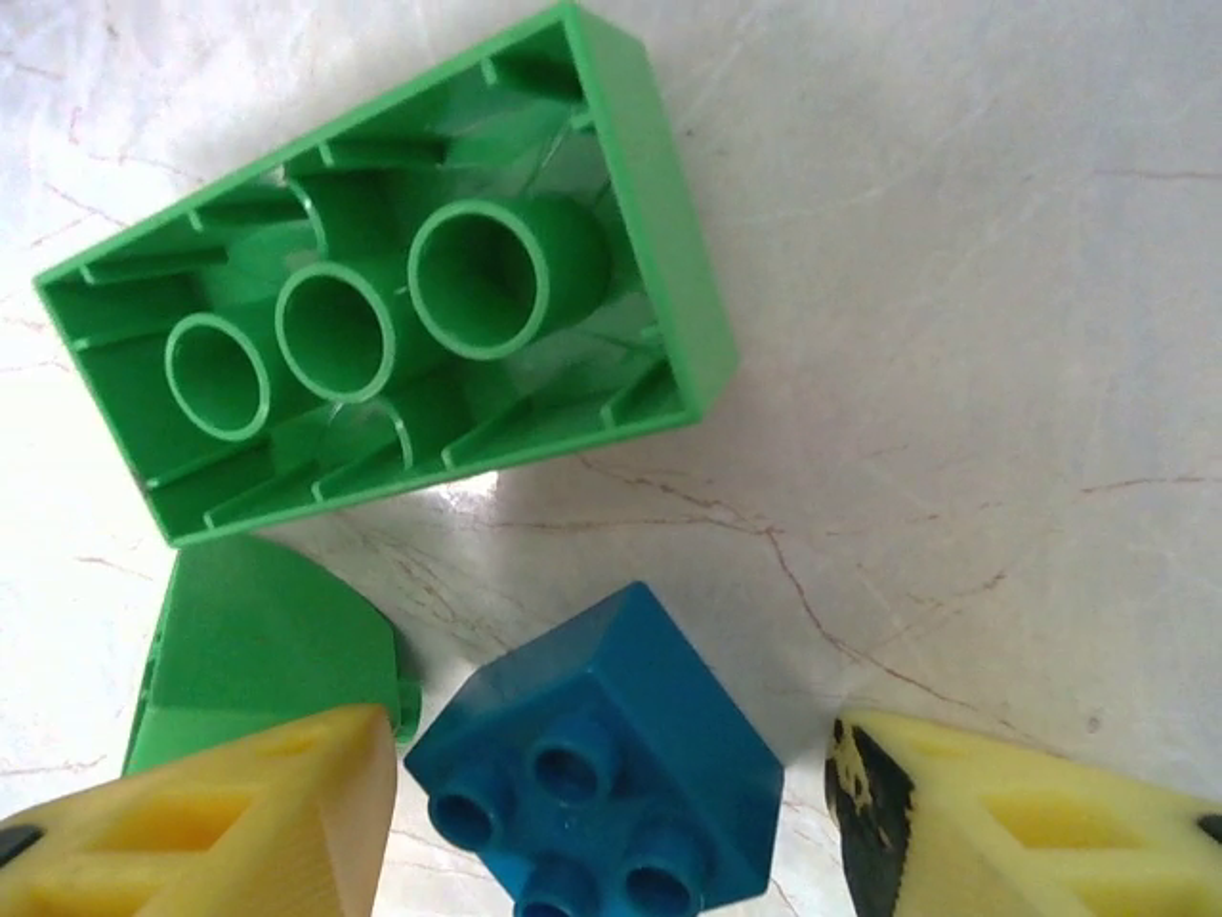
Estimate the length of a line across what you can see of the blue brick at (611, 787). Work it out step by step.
Real span ≈ 3.5 cm
Endpoints: (495, 875), (730, 698)
Span in pixels = √((730 − 495)² + (875 − 698)²) = 294 px
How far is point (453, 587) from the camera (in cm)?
10.2
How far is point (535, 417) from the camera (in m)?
0.079
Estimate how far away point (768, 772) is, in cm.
9.2
